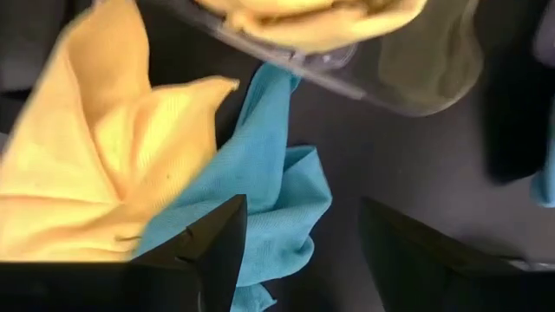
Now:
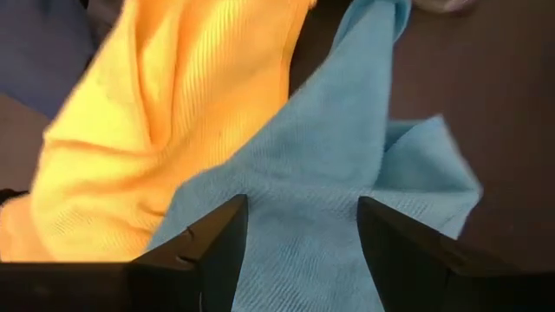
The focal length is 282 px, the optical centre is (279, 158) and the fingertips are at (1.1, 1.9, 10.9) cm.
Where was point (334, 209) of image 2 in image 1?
[257, 227]
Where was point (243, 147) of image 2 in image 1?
[190, 184]
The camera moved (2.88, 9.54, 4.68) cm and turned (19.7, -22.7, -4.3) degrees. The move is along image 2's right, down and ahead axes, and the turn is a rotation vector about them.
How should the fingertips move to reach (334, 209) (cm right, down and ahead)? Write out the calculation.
Match in image 1: (257, 227)
Lens distortion: small
Without the rotation = (257, 227) rotated by (-19.7, 22.7, 4.3) degrees = (368, 355)
Shift in y = 355 − 209 = 146 px
Pixels from centre = 355 − 158 = 197 px
Depth = (focal length × move down − pixels from centre × move ahead) / shift = (282 × 9.54 − 197 × 4.68) / 146 = (2690.28 − 921.96) / 146 = 1768.32 / 146 = 12.1 cm
Right of the camera = (x − centre x) × depth / focal length = (334 − 279) × 12.1 / 282 = 2.4 cm
Down from the camera = (y − centre y) × depth / focal length = (209 − 158) × 12.1 / 282 = 2.2 cm
From the fingertips = (right, down, depth) − fingertips = (2.4, 2.2, 12.1) − (1.1, 1.9, 10.9) = (1.3, 0.3, 1.2) cm
Is that point where the fingertips would close? maybe
